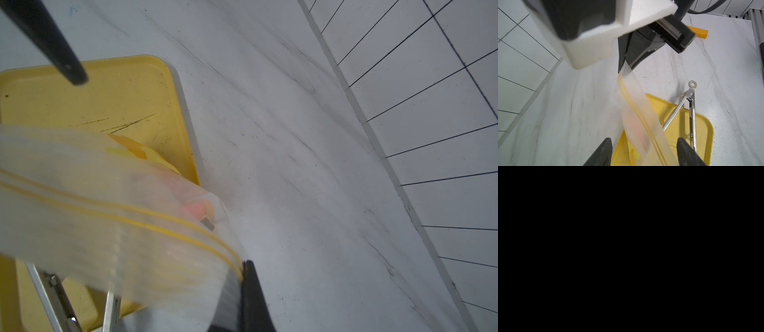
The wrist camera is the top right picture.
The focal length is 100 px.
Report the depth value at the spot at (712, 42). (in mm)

It's roughly 373 millimeters from the lens.

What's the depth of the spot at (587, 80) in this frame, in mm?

Roughly 374 millimeters.

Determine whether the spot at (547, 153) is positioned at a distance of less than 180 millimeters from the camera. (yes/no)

No

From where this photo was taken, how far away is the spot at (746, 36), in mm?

Roughly 362 millimeters.

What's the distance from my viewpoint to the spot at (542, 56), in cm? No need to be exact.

It's about 40 centimeters away.

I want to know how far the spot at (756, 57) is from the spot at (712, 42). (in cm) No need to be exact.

15 centimeters

